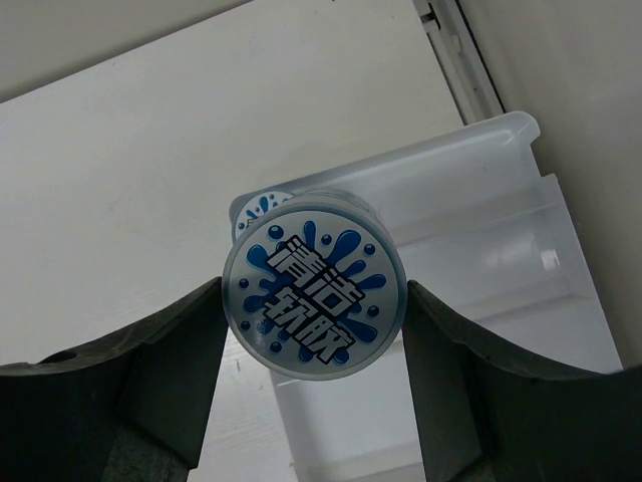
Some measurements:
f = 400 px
| estimated depth of the spot at (363, 444) | 33.8 cm |
| line length the round blue pot seen at (314, 286) to the white tray seen at (507, 251) | 26.2 cm |
| distance between the spot at (396, 416) and the spot at (102, 96) | 41.0 cm |
| estimated depth of the round blue pot seen at (314, 286) | 13.1 cm |
| depth of the white tray seen at (507, 251) | 34.0 cm |
| viewer distance to the spot at (396, 416) | 33.7 cm |
